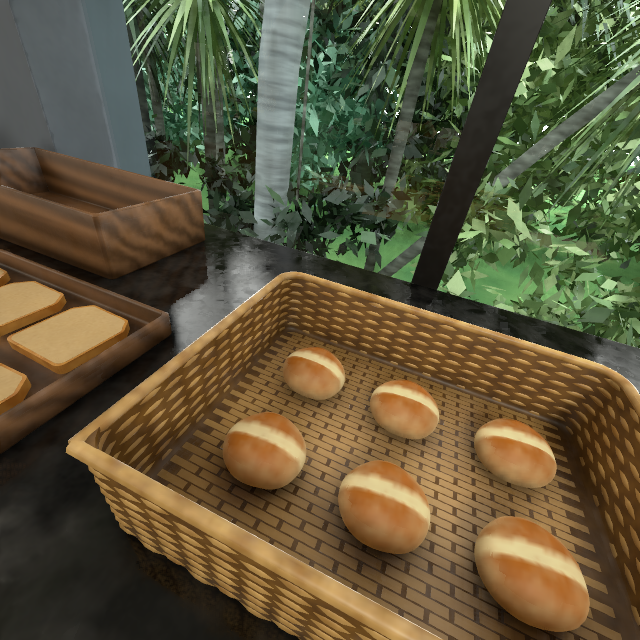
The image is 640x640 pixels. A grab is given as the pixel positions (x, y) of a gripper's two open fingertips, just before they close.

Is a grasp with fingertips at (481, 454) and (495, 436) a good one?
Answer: No

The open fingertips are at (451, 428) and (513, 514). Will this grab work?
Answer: No

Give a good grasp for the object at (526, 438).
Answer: [[467, 429], [555, 497]]

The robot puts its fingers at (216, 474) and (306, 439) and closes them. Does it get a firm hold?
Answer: No

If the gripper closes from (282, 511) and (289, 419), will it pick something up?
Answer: Yes

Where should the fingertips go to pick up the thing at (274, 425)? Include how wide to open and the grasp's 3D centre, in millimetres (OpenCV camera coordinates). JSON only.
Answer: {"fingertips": [[219, 446], [310, 465]], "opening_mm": 86, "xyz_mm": [-50, 124, 281]}

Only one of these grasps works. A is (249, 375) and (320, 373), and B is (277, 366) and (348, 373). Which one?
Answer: B

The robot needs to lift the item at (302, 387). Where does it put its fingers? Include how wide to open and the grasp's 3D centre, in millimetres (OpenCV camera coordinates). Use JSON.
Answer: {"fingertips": [[275, 374], [349, 383]], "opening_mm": 89, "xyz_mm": [-8, 70, 368]}

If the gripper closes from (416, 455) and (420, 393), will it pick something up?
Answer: Yes

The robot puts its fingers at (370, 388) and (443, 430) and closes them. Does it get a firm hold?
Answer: Yes

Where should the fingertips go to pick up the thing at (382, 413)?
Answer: [[362, 409], [442, 428]]

